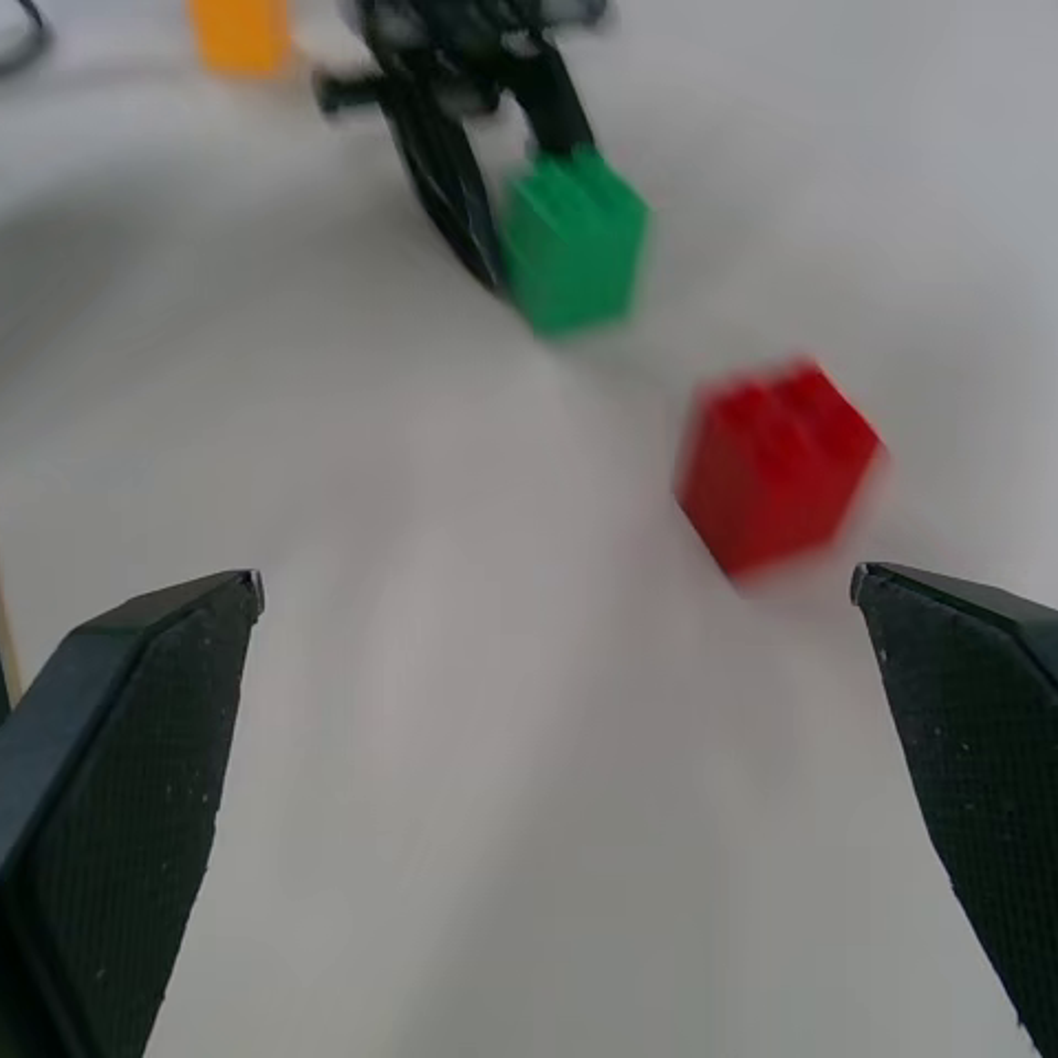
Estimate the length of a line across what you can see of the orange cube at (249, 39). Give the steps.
Actual size: about 3.6 cm
Opposite edges: (195, 39), (289, 39)
Size in the image = 289 - 195 = 94 px
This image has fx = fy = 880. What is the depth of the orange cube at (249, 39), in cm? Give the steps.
Depth = focal length * actual size / size in the image = 880 * 3.6 / 94 = 33.7 cm
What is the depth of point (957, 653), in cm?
8.2
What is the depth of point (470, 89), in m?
0.272
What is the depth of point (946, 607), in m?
0.085
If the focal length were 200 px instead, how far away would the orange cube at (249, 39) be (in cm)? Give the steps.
Depth = focal length * actual size / size in the image = 200 * 3.6 / 94 = 7.7 cm
